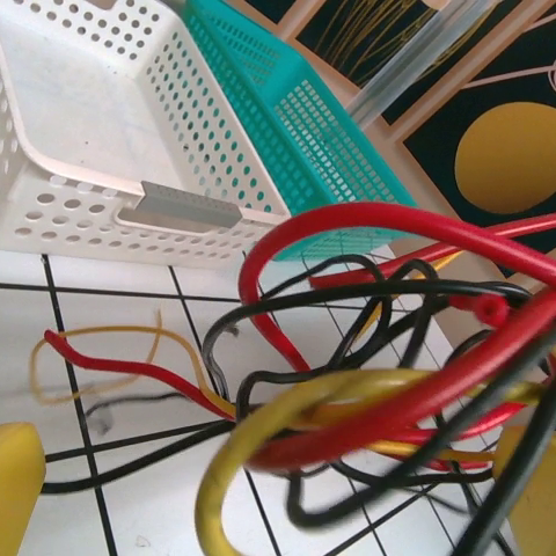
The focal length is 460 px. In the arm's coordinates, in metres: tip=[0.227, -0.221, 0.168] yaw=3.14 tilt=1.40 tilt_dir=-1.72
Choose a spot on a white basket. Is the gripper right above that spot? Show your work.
White basket: at (110, 151)
Going straight down, the gripper lands: below the picture
Offset right in the picture ≈ -0.051 m
Offset up in the picture ≈ 0.326 m
Picture right, in the arm's axes = (cos(yaw), sin(yaw)) = (cos(3.14), sin(3.14)) = (-1.000, 0.002)
Picture up, in the arm's axes = (-sin(yaw), cos(yaw)) = (-0.002, -1.000)
Move = offset right × picture right + offset up × picture up = -0.051 × (-1.000, 0.002) + 0.326 × (-0.002, -1.000) = (0.050, -0.326) m
Target = tip + move = (0.227, -0.221) + (0.050, -0.326) = (0.277, -0.547) m
Distance to move = √(0.050² + (-0.326)²) = 0.330 m
Lined up (within 0.02 m)? 0.330 ≥ 0.02, so no
